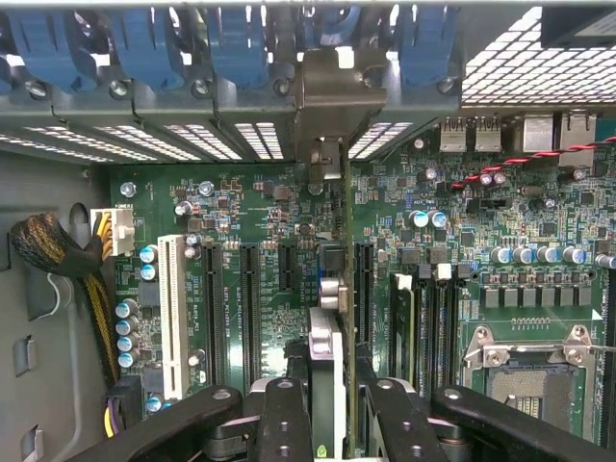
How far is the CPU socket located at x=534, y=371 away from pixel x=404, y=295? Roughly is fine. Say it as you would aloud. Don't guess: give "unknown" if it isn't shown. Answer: ninety-six millimetres
